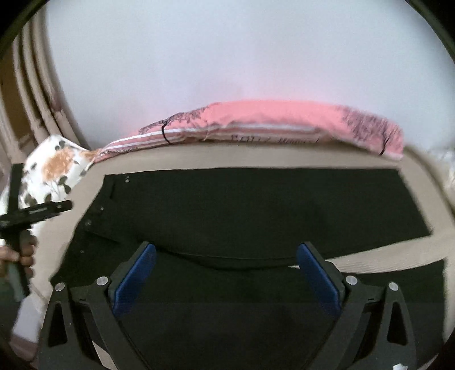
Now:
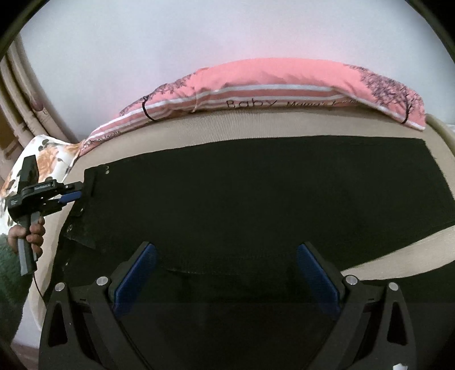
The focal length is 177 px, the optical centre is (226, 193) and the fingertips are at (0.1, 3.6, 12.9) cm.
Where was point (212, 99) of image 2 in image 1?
[220, 132]
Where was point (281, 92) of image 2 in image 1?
[275, 131]
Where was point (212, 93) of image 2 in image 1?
[220, 128]
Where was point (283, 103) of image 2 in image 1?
[276, 139]
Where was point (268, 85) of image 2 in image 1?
[265, 125]
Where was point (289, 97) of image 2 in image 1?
[281, 135]
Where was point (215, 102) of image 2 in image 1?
[222, 135]
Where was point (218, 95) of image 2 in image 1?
[225, 129]
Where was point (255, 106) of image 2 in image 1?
[254, 141]
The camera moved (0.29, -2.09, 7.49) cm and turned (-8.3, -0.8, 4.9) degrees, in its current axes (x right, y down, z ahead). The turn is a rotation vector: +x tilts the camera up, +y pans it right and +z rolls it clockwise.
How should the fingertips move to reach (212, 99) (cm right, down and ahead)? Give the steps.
Match in image 1: (220, 132)
Lens distortion: too large to triangulate
Depth ≈ 29.0 cm
Right of the camera ≈ -2.6 cm
Down from the camera ≈ -17.3 cm
From the fingertips = (right, down, depth) - fingertips = (-2.6, -17.3, 29.0) - (0.1, 3.6, 12.9) = (-2.7, -20.9, 16.1) cm
Would closing now pinch that exact spot? no
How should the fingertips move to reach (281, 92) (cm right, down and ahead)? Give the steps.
Match in image 1: (275, 131)
Lens distortion: too large to triangulate
Depth ≈ 25.0 cm
Right of the camera ≈ 9.2 cm
Down from the camera ≈ -17.0 cm
From the fingertips = (right, down, depth) - fingertips = (9.2, -17.0, 25.0) - (0.1, 3.6, 12.9) = (9.1, -20.6, 12.1) cm
Would closing now pinch that exact spot? no
